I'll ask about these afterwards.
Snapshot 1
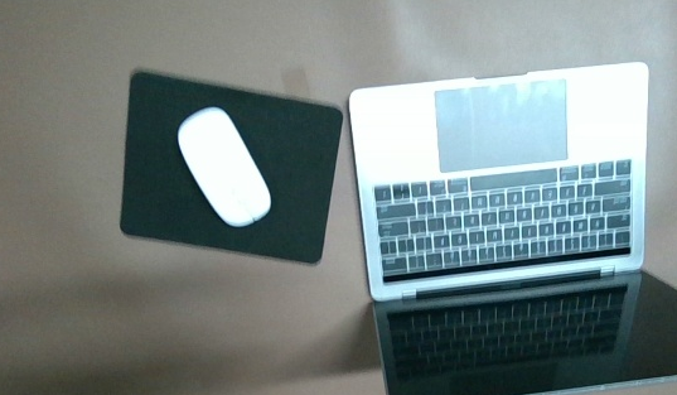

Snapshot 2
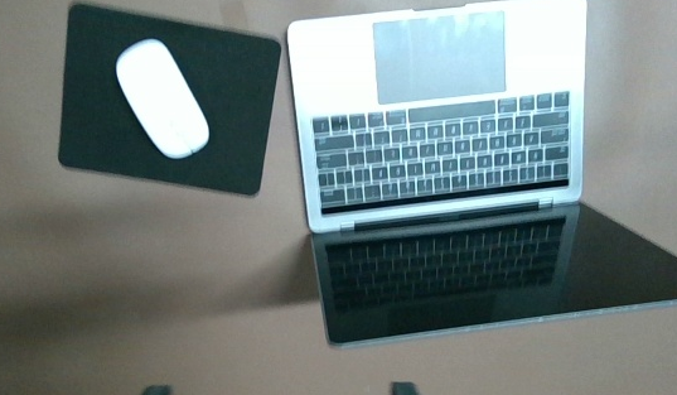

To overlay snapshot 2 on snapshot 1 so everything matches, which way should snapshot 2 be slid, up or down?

Down

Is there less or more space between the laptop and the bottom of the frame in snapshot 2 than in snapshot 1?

More

